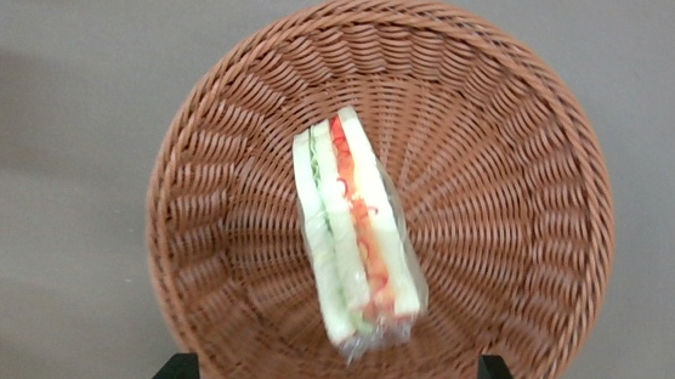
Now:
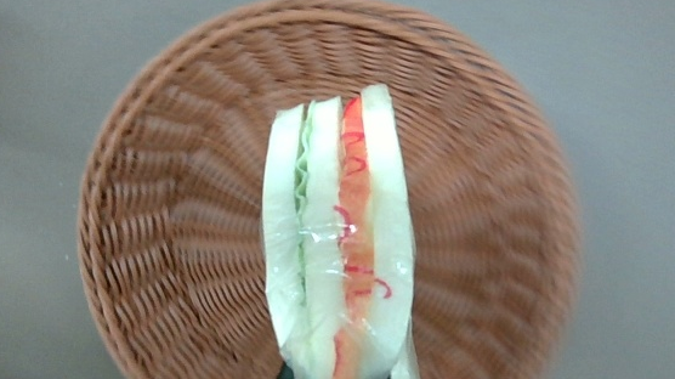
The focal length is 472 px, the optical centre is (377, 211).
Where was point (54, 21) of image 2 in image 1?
[97, 61]
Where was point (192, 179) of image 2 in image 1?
[241, 187]
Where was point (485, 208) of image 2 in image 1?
[514, 176]
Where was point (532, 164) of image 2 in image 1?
[555, 125]
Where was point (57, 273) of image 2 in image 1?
[121, 296]
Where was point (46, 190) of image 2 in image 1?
[103, 217]
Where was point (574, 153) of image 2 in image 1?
[587, 116]
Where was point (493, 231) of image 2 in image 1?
[525, 196]
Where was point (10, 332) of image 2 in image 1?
[81, 358]
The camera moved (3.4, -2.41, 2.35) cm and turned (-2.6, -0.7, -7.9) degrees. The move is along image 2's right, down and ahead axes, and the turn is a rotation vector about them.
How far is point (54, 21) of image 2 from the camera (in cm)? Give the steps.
Same point in image 1: (97, 61)
Lens distortion: small
Without the rotation = (97, 61) rotated by (2.6, 0.7, 7.9) degrees = (125, 1)
Parallax in x = 125 − 54 = 71 px
Pixels from centre = 125 − 377 = -252 px
Depth = (focal length × move right − pixels from centre × move ahead) / parallax = (472 × 3.4 − (-252) × 2.35) / 71 = (1604.8 − (-592.2)) / 71 = 2197 / 71 = 30.9 cm
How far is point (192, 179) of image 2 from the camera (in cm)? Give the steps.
Same point in image 1: (241, 187)
Lens distortion: small
Without the rotation = (241, 187) rotated by (2.6, 0.7, 7.9) degrees = (253, 148)
Parallax in x = 253 − 192 = 61 px
Pixels from centre = 253 − 377 = -124 px
Depth = (focal length × move right − pixels from centre × move ahead) / parallax = (472 × 3.4 − (-124) × 2.35) / 61 = (1604.8 − (-291.4)) / 61 = 1896.2 / 61 = 31.1 cm
